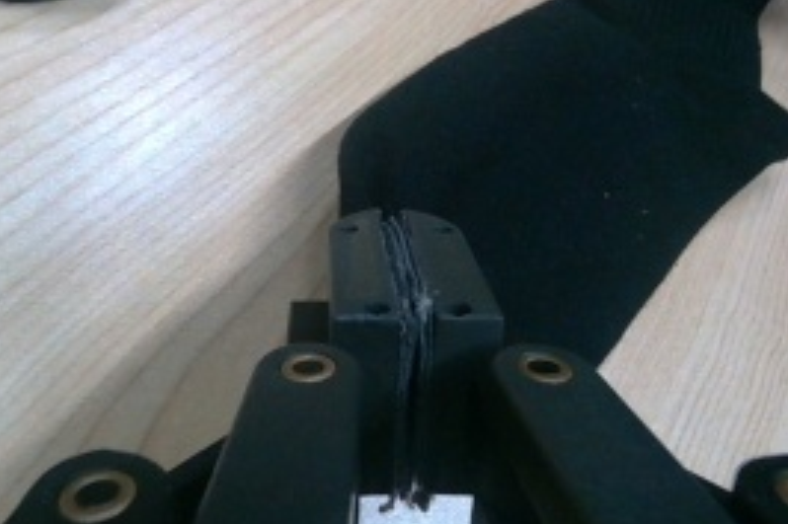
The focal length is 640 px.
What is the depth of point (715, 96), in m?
0.205
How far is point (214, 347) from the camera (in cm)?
11.9
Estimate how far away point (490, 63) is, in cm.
17.4
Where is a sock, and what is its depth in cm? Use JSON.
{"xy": [573, 158], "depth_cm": 17.0}
